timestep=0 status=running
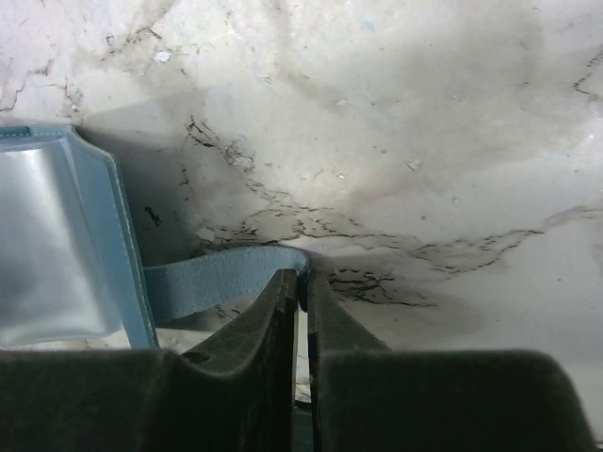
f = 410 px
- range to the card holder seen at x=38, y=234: 179 mm
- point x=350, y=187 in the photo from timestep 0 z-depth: 133 mm
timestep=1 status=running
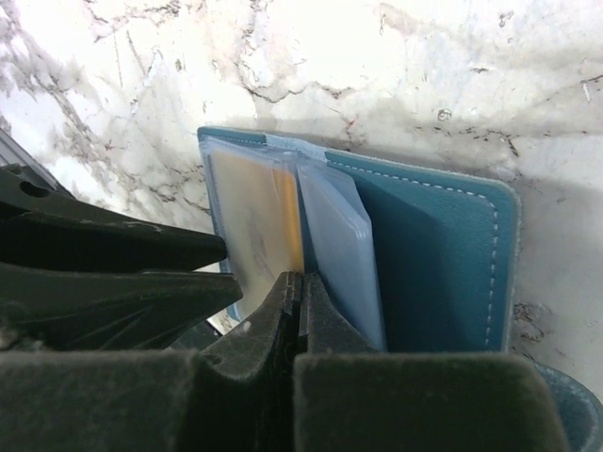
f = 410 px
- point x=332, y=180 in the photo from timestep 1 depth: 119 mm
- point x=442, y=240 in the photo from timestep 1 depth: 103 mm
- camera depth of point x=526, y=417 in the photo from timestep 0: 29 mm
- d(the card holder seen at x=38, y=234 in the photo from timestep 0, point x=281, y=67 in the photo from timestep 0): 131 mm
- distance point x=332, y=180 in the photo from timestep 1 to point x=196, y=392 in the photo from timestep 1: 90 mm
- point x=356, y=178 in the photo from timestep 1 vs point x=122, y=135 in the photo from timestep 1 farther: point x=122, y=135 in the photo from timestep 1
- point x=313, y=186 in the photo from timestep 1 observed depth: 123 mm
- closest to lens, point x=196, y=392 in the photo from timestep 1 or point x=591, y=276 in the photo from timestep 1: point x=196, y=392 in the photo from timestep 1
